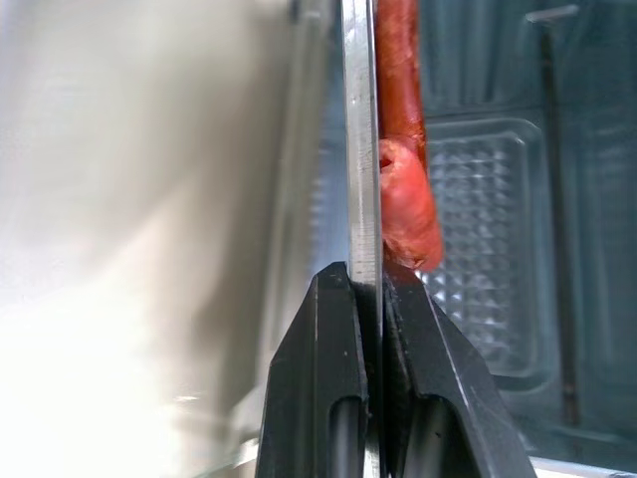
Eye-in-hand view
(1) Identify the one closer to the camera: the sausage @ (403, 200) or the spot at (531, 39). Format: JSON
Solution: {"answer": "sausage @ (403, 200)"}
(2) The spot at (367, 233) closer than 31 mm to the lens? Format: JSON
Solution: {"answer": false}
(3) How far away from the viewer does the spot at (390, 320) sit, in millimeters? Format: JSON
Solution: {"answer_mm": 67}
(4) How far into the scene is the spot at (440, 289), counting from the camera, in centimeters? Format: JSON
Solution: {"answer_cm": 27.4}
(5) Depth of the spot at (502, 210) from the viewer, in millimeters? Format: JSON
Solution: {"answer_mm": 278}
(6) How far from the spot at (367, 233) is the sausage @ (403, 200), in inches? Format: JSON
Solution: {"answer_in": 0.8}
